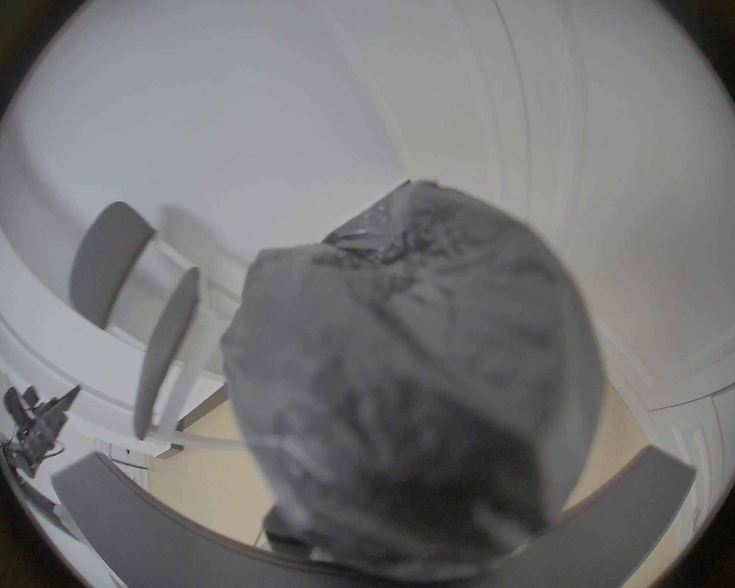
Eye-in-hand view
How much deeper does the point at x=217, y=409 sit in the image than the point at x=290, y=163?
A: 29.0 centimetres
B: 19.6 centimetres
B

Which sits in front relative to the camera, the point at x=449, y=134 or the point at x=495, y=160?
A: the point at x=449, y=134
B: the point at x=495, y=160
B

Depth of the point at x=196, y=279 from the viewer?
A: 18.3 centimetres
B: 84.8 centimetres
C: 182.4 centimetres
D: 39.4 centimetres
D

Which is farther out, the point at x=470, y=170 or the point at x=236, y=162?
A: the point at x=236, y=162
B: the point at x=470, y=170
A

